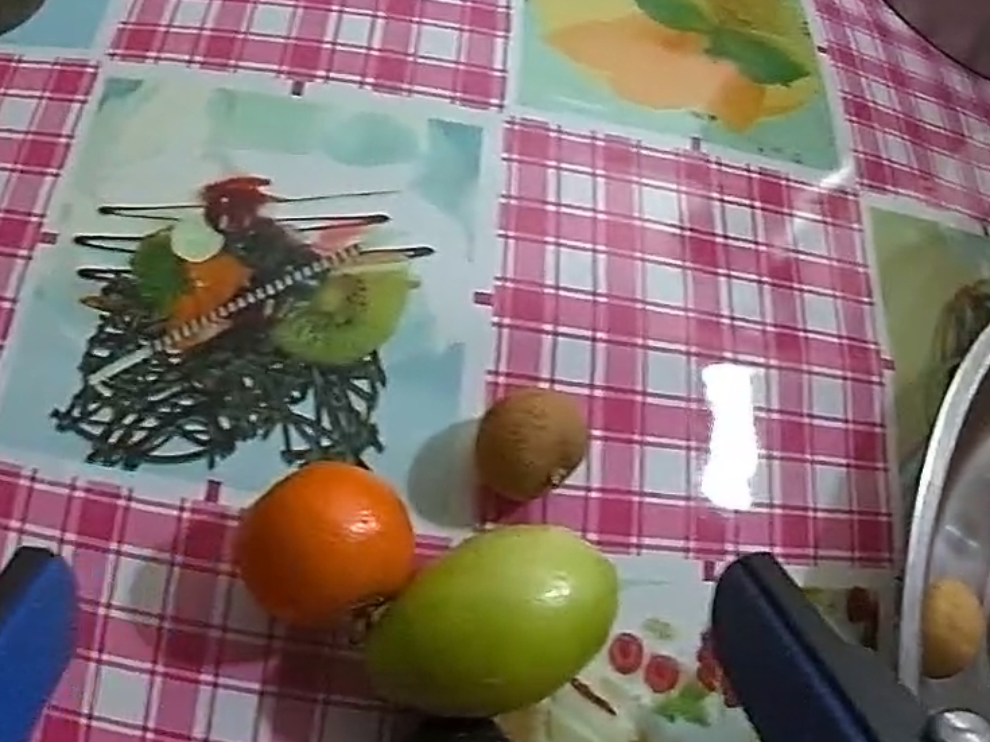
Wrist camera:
Q1. If you convert top-origin pixel y to y-up coordinates using y' = height - y, which has the larger y', the green fruit seen at 511,614 or the brown fruit seen at 534,438?
A1. The brown fruit

Q2. Sweeping upward from the bottom border of the picture, would the brown fruit seen at 534,438 be reached before the green fruit seen at 511,614?
A2. No

